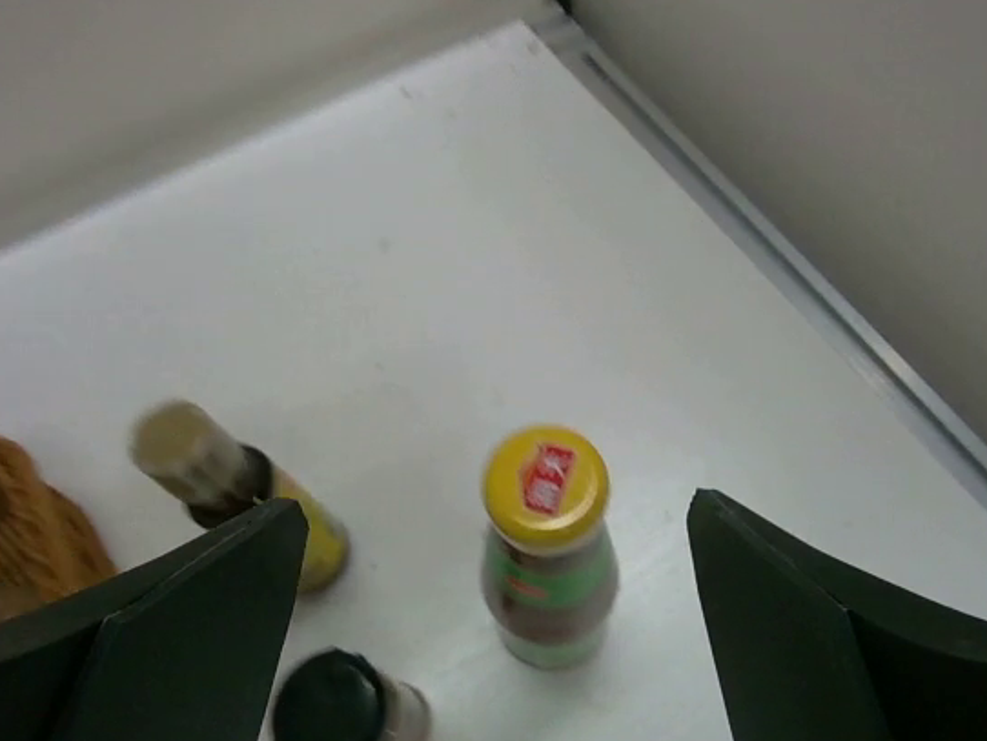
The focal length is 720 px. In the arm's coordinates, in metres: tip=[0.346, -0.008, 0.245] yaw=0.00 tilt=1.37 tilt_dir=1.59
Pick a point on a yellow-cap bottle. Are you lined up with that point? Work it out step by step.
Yellow-cap bottle: at (549, 543)
Where the gripper would land if lowered straight down: (534, 622)
Error right in the picture ≈ 0.009 m
Error up in the picture ≈ 0.005 m
Picture right, in the arm's axes = (cos(yaw), sin(yaw)) = (cos(0.00), sin(0.00)) = (1.000, 0.000)
Picture up, in the arm's axes = (-sin(yaw), cos(yaw)) = (0.000, 1.000)
Move = error right * picture right + error up * picture up = 0.009 * (1.000, 0.000) + 0.005 * (0.000, 1.000) = (0.009, 0.005) m
Target = tip + move = (0.346, -0.008) + (0.009, 0.005) = (0.355, -0.003) m
Distance to move = sqrt(0.009^2 + 0.005^2) = 0.010 m
Lined up (within 0.02 m)? 0.010 < 0.02, so yes
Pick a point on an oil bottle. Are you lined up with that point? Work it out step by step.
Oil bottle: at (234, 485)
Where the gripper would land if lowered straight down: (534, 622)
Error right in the picture ≈ -0.108 m
Error up in the picture ≈ 0.049 m
Picture right, in the arm's axes = (cos(yaw), sin(yaw)) = (cos(0.00), sin(0.00)) = (1.000, 0.000)
Picture up, in the arm's axes = (-sin(yaw), cos(yaw)) = (0.000, 1.000)
Move = error right * picture right + error up * picture up = -0.108 * (1.000, 0.000) + 0.049 * (0.000, 1.000) = (-0.108, 0.049) m
Target = tip + move = (0.346, -0.008) + (-0.108, 0.049) = (0.238, 0.041) m
Distance to move = sqrt((-0.108)^2 + 0.049^2) = 0.119 m
Lined up (within 0.02 m)? 0.119 >= 0.02, so no
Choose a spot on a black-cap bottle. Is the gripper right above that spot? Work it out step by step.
Black-cap bottle: at (343, 712)
Where the gripper would land if lowered straight down: (534, 622)
Error right in the picture ≈ -0.067 m
Error up in the picture ≈ -0.026 m
Picture right, in the arm's axes = (cos(yaw), sin(yaw)) = (cos(0.00), sin(0.00)) = (1.000, 0.000)
Picture up, in the arm's axes = (-sin(yaw), cos(yaw)) = (0.000, 1.000)
Move = error right * picture right + error up * picture up = -0.067 * (1.000, 0.000) + (-0.026) * (0.000, 1.000) = (-0.067, -0.026) m
Target = tip + move = (0.346, -0.008) + (-0.067, -0.026) = (0.279, -0.034) m
Distance to move = sqrt((-0.067)^2 + (-0.026)^2) = 0.072 m
Lined up (within 0.02 m)? 0.072 >= 0.02, so no
